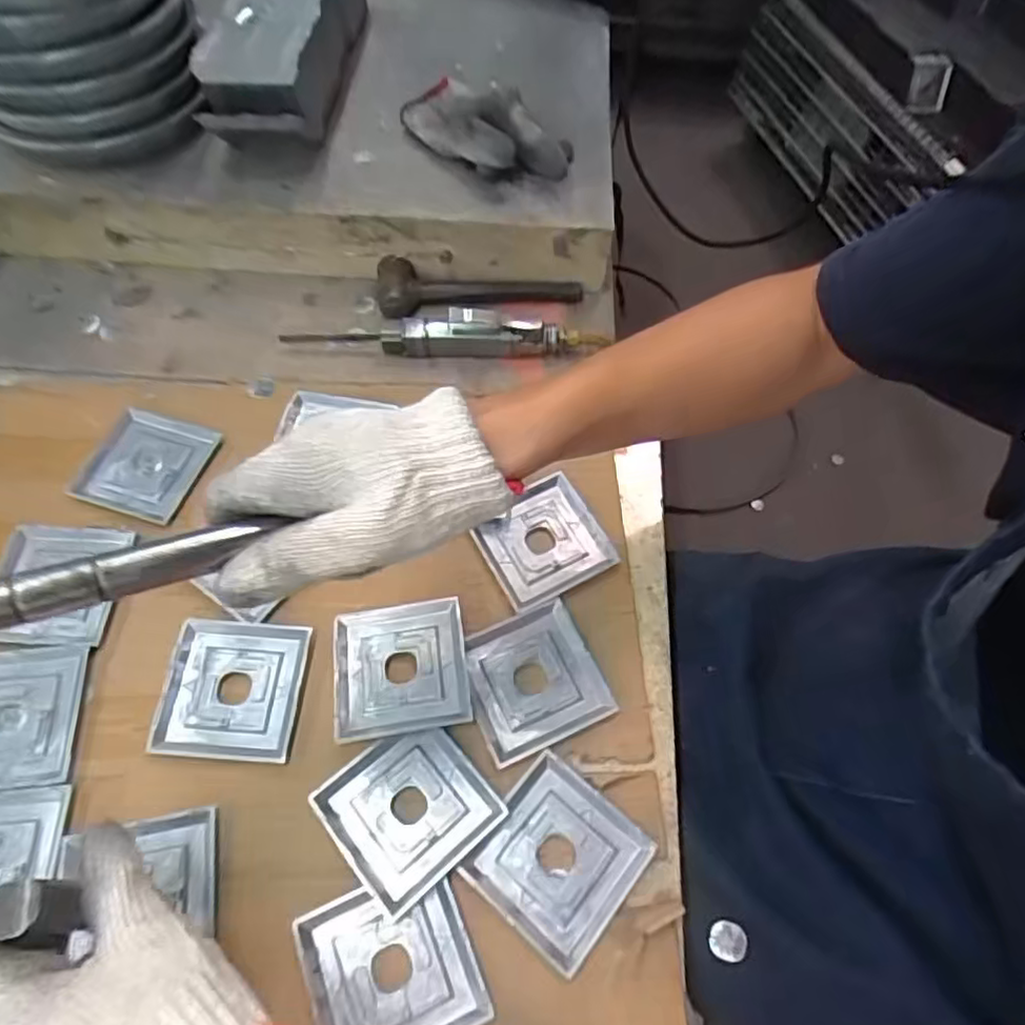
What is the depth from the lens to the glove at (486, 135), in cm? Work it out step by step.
Edge pixels: (400, 113), (572, 146)
Physical size parallel to the image plane: about 16.1 cm
Size in the image = sqrt((572 - 400)^2 + (146 - 113)^2) = 175 px
Focal length: about 670 px
Depth = focal length * physical size / size in the image = 670 * 16.1 / 175 = 61.6 cm
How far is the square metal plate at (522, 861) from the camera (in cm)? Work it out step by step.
Edge pixels: (610, 802), (510, 925)
Physical size parallel to the image plane: about 9.7 cm
Size in the image = sqrt((610 - 510)^2 + (925 - 802)^2) = 159 px
Depth = focal length * physical size / size in the image = 670 * 9.7 / 159 = 40.9 cm
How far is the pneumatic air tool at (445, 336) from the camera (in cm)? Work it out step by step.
Edge pixels: (278, 338), (607, 338)
Physical size parallel to the image plane: about 29.2 cm
Size in the image = 607 - 278 = 329 px
Depth = focal length * physical size / size in the image = 670 * 29.2 / 329 = 59.5 cm
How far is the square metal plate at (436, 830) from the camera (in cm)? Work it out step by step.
Edge pixels: (347, 863), (469, 760)
Physical size parallel to the image plane: about 10.0 cm
Size in the image = sqrt((469 - 347)^2 + (863 - 760)^2) = 160 px
Depth = focal length * physical size / size in the image = 670 * 10.0 / 160 = 41.9 cm
